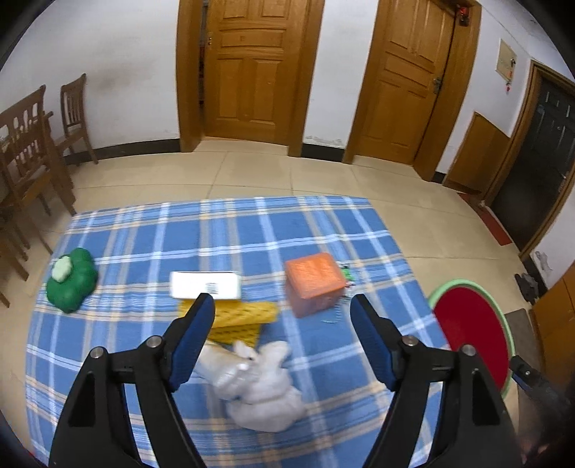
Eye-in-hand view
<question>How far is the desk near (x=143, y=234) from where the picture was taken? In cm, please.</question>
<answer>27 cm</answer>
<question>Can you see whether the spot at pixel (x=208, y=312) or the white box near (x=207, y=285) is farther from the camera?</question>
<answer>The white box near (x=207, y=285)</answer>
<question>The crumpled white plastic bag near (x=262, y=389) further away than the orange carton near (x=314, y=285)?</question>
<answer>Nope</answer>
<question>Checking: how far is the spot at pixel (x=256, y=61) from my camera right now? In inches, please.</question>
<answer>52 in</answer>
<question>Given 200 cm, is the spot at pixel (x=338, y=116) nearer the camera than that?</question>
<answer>Yep</answer>
